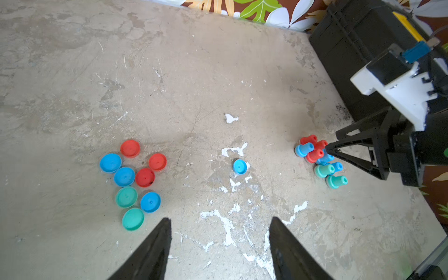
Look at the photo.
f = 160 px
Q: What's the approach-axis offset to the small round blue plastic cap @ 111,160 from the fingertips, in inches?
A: Approx. 5 in.
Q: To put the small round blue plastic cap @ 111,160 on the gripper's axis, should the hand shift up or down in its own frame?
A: The gripper should go down.
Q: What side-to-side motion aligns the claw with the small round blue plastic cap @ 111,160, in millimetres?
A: It comes to 158 mm left.
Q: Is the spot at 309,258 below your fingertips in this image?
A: Yes.
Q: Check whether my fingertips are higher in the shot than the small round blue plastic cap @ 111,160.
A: No.
